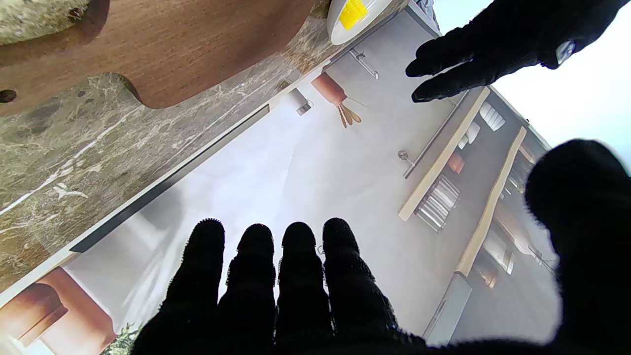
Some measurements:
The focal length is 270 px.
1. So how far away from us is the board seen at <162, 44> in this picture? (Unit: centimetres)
21.2 cm
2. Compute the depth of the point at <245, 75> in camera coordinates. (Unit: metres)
0.400 m
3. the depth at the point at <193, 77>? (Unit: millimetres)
282 mm
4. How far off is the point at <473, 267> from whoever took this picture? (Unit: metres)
0.694 m
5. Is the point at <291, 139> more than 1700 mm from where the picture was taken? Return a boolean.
false
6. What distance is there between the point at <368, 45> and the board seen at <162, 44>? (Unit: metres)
0.812 m
